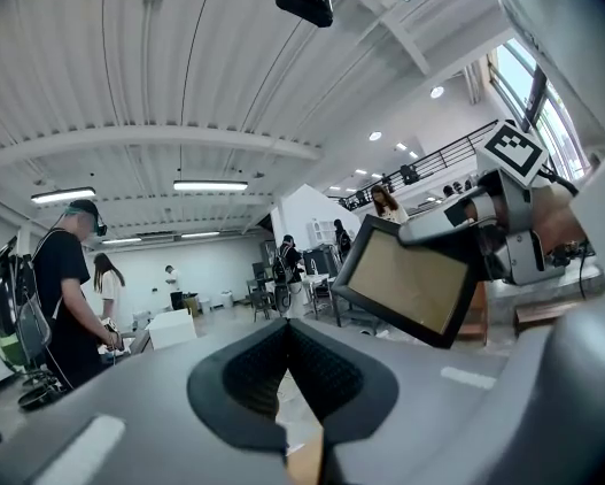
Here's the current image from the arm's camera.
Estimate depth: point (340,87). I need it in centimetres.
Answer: about 153.2 centimetres
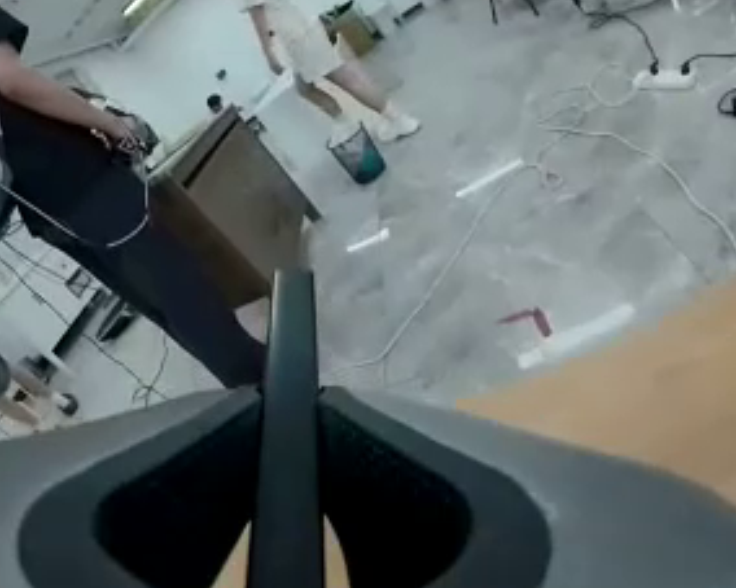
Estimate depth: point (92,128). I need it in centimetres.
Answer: about 68.5 centimetres
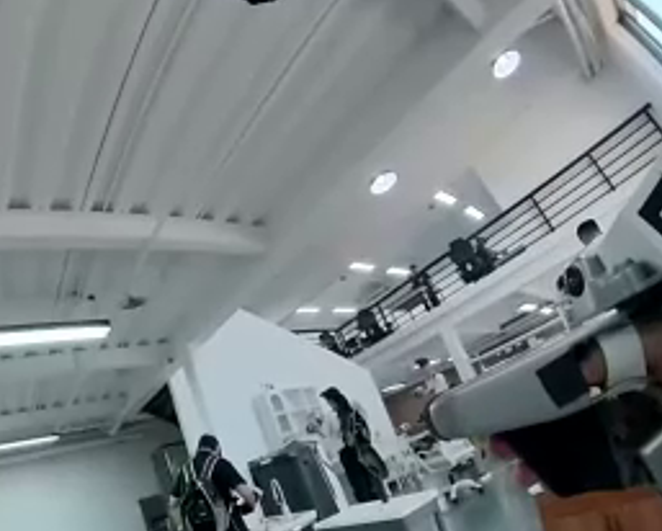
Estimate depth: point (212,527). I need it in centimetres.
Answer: about 197.9 centimetres
